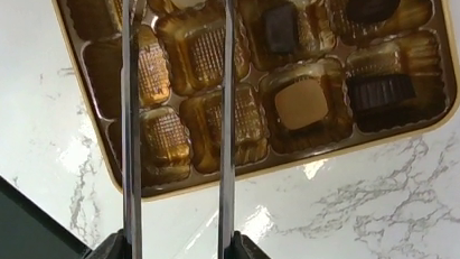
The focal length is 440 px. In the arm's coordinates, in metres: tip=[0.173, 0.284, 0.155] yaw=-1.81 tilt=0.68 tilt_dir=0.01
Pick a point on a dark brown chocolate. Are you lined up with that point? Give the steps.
Dark brown chocolate: at (373, 2)
Spot straight below the gripper: (212, 187)
Gap right in the picture: about 0.080 m
Gap up in the picture: about 0.095 m
Picture right, in the arm's axes = (cos(yaw), sin(yaw)) = (cos(-1.81), sin(-1.81)) = (-0.237, -0.972)
Picture up, in the arm's axes = (-sin(yaw), cos(yaw)) = (0.972, -0.237)
Move = gap right * picture right + gap up * picture up = 0.080 * (-0.237, -0.972) + 0.095 * (0.972, -0.237) = (0.073, -0.100) m
Goal = tip + move = (0.173, 0.284) + (0.073, -0.100) = (0.246, 0.184) m
Length of the move = sqrt(0.073^2 + (-0.100)^2) = 0.124 m
Lined up (within 0.02 m)? 0.124 >= 0.02, so no
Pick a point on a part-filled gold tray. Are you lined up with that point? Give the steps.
Part-filled gold tray: at (356, 74)
Spot straight below the gripper: (212, 187)
Gap right in the picture: about 0.076 m
Gap up in the picture: about 0.059 m
Picture right, in the arm's axes = (cos(yaw), sin(yaw)) = (cos(-1.81), sin(-1.81)) = (-0.237, -0.972)
Picture up, in the arm's axes = (-sin(yaw), cos(yaw)) = (0.972, -0.237)
Move = gap right * picture right + gap up * picture up = 0.076 * (-0.237, -0.972) + 0.059 * (0.972, -0.237) = (0.039, -0.088) m
Goal = tip + move = (0.173, 0.284) + (0.039, -0.088) = (0.212, 0.196) m
Length of the move = sqrt(0.039^2 + (-0.088)^2) = 0.096 m
Lined up (within 0.02 m)? 0.096 >= 0.02, so no
